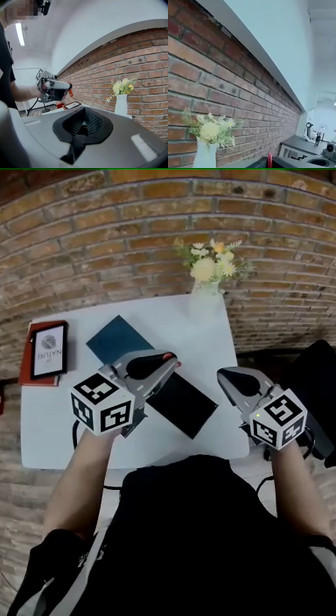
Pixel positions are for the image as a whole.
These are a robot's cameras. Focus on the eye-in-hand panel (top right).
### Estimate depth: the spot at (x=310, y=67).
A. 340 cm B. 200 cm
B.

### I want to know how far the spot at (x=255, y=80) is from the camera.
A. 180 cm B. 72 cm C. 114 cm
B.

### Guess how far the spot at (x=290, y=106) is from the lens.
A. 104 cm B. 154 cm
B.

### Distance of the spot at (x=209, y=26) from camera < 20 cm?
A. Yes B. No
B.

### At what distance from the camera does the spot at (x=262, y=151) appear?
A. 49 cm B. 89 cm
B.

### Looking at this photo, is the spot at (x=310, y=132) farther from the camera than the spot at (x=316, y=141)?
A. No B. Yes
B.

